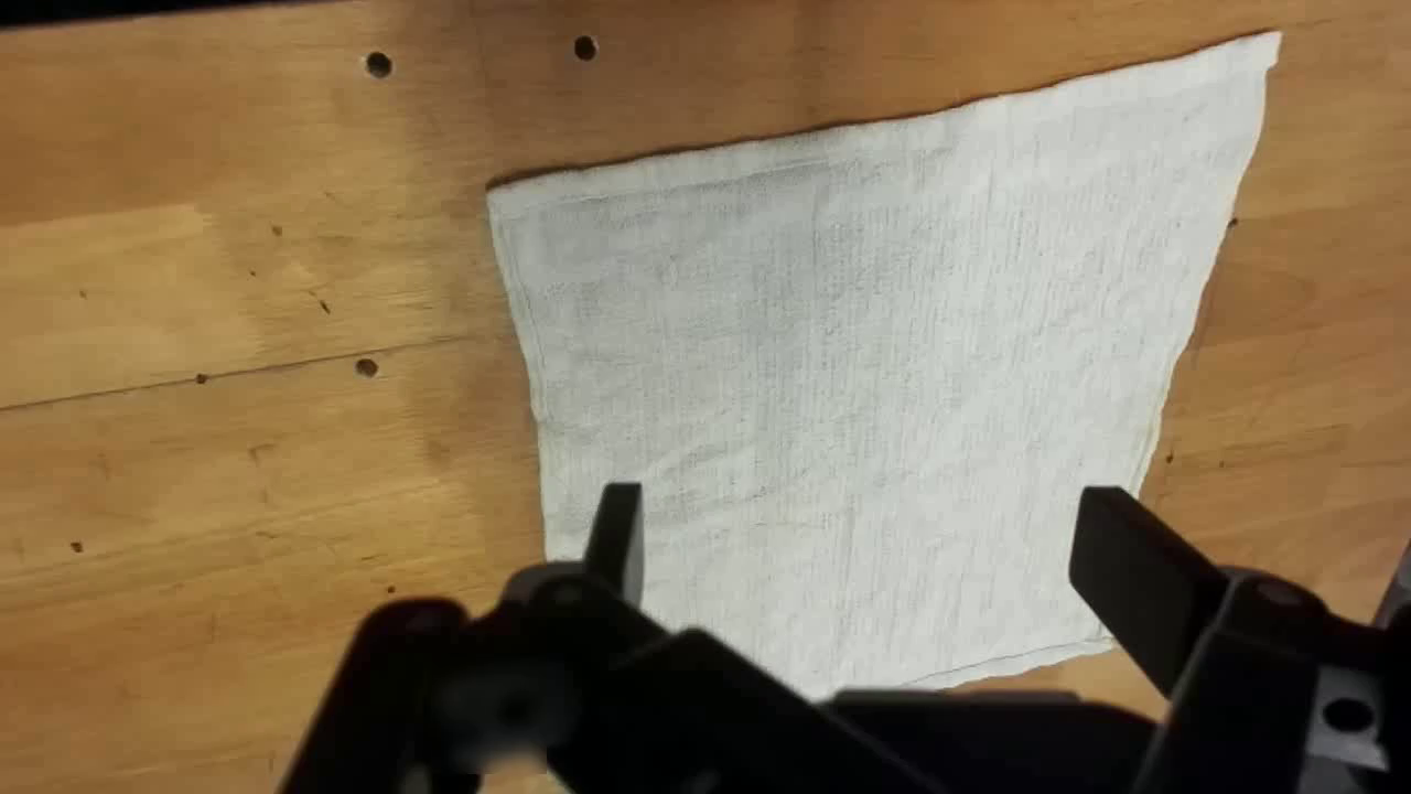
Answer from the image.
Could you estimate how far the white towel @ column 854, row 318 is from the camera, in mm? It's roughly 411 mm from the lens.
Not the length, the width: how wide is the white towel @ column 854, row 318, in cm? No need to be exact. Probably around 37 cm.
